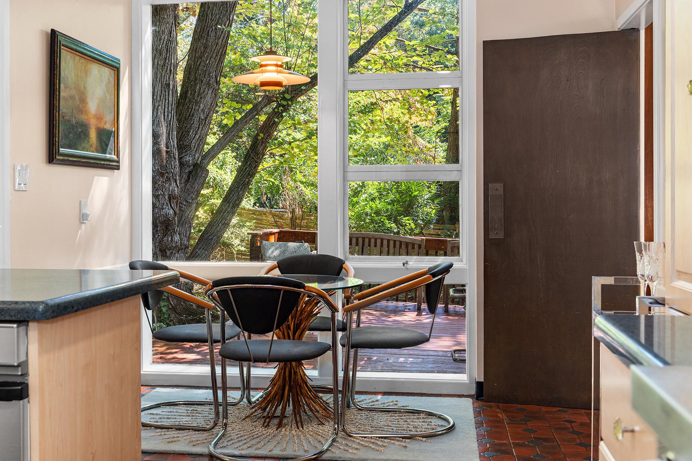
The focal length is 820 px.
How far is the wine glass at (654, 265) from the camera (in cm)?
231.5
